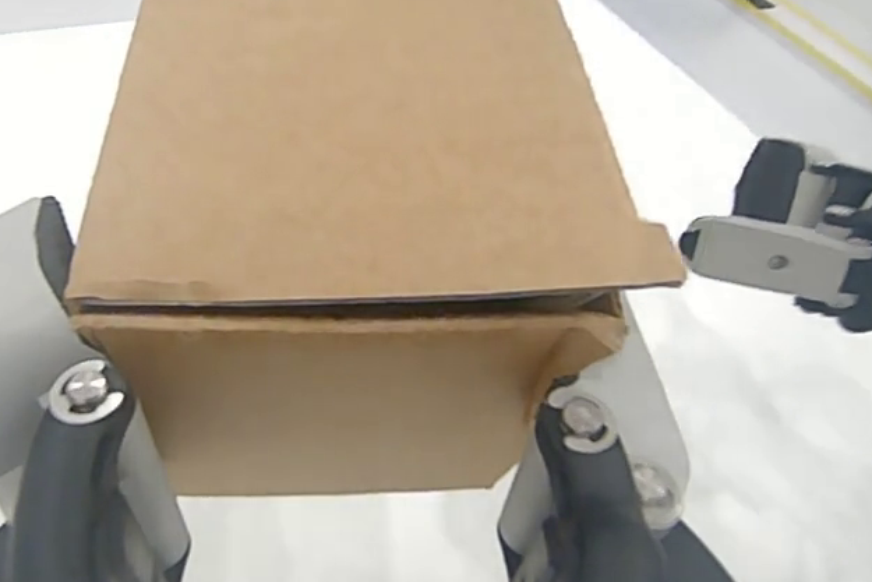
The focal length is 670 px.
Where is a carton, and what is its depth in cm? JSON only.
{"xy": [343, 200], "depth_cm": 9.9}
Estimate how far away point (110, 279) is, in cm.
8.8
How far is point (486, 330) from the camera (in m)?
0.092
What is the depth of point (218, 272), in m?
0.090
